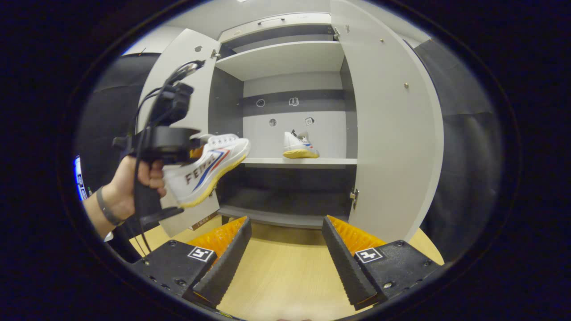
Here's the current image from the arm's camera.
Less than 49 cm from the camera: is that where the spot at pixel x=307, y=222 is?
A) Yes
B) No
A
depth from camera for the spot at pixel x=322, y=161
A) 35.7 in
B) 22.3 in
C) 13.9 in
C
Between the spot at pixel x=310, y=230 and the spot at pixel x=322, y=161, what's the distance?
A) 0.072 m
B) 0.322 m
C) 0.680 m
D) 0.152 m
B
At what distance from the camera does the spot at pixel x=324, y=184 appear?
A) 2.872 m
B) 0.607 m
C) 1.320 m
B
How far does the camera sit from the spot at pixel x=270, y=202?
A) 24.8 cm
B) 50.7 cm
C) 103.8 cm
B
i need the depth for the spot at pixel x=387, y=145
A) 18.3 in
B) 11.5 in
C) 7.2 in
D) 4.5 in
C
